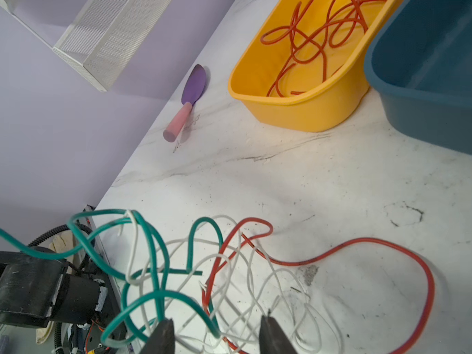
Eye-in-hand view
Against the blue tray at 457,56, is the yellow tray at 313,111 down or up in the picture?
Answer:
Down.
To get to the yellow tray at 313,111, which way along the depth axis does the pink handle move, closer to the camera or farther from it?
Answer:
Closer.
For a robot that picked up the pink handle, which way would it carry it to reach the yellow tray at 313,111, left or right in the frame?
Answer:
Right.
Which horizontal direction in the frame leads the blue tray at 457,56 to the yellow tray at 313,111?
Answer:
Left.
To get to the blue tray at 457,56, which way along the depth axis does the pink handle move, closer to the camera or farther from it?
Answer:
Closer.
